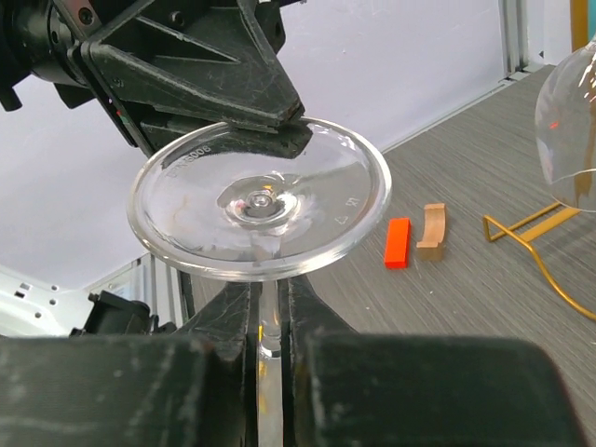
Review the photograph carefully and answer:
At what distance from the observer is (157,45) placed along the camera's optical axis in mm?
151

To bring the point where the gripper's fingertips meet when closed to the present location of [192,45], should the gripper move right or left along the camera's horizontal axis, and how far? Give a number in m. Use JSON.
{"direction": "left", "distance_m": 0.029}

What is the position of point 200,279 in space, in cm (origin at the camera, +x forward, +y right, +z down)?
(64.0, -15.7, 9.0)

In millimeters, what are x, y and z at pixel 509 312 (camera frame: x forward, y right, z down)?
(405, 209, 88)

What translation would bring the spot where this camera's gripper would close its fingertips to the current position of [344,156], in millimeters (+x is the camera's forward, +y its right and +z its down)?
(-31, 23, -37)

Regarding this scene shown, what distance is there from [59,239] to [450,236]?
63.3cm

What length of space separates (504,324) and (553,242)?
0.388ft

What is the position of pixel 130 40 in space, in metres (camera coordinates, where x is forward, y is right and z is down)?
(0.148, -0.063, -0.069)

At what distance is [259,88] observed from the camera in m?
0.130

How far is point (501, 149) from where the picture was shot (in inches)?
23.15

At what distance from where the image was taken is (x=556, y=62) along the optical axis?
709mm

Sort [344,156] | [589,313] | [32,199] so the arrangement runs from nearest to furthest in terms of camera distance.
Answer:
[344,156]
[589,313]
[32,199]

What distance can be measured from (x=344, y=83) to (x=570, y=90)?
498 mm

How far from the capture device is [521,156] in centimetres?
55.9

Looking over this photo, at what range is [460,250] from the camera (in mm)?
484

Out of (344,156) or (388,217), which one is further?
(388,217)

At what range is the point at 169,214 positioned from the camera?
10.3 centimetres

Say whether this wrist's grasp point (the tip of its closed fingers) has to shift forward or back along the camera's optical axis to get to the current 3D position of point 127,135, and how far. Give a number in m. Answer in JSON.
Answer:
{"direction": "forward", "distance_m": 0.030}

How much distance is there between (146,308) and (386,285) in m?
0.283

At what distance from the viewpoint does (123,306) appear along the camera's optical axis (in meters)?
0.431

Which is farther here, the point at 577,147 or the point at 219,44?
the point at 577,147

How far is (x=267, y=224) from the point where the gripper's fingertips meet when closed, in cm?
4.8

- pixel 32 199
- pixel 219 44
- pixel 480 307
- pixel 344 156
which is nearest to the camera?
pixel 344 156

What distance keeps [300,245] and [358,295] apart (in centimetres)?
41.0

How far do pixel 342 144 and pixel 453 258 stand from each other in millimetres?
402

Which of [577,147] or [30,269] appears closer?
[577,147]

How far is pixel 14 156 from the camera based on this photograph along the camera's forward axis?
59.2cm
